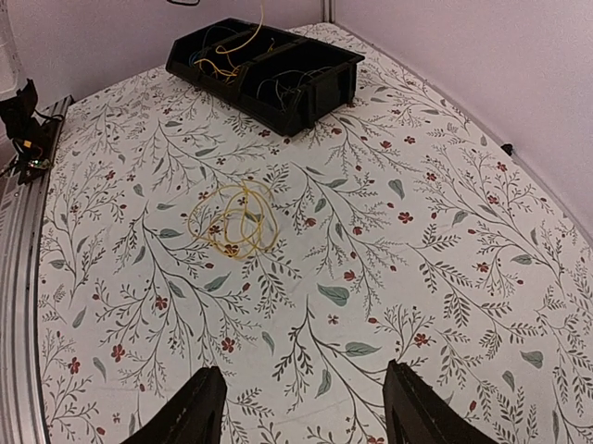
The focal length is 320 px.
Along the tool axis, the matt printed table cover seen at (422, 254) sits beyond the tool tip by 0.212 m.
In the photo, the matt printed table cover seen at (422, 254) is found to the right of the gripper.
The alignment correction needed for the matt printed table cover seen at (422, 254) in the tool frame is 0.135 m to the right and 0.084 m down.
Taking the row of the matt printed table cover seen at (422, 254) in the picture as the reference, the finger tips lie below it.
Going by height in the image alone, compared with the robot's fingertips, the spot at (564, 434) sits lower.
